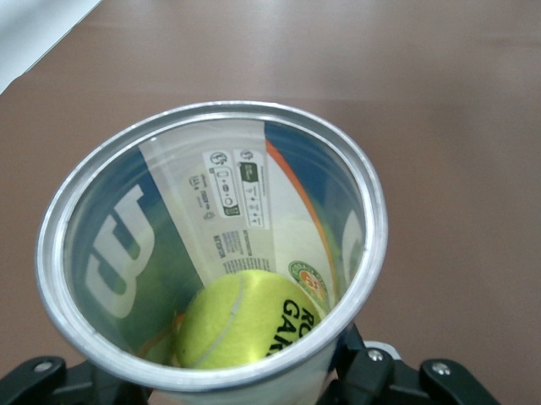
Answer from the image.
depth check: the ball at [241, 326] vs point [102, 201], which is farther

the ball at [241, 326]

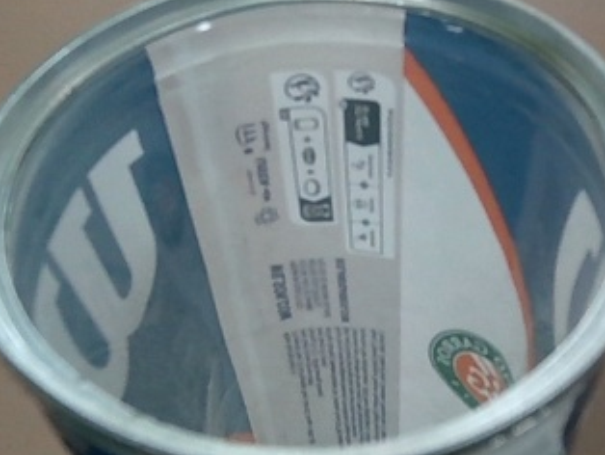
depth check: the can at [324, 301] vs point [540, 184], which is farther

the can at [324, 301]

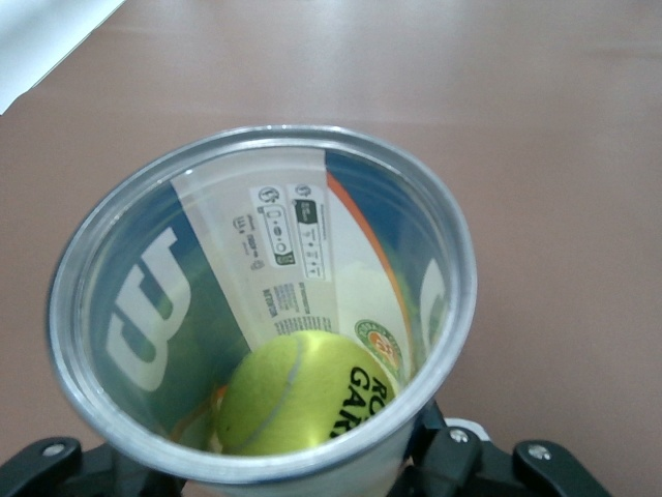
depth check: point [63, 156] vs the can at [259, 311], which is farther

point [63, 156]

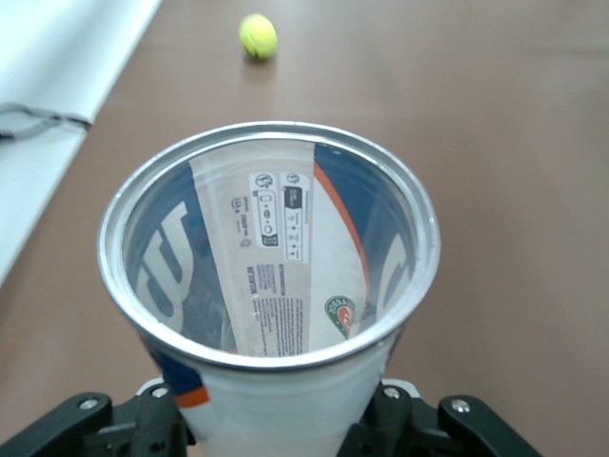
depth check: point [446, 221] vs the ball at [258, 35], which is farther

the ball at [258, 35]

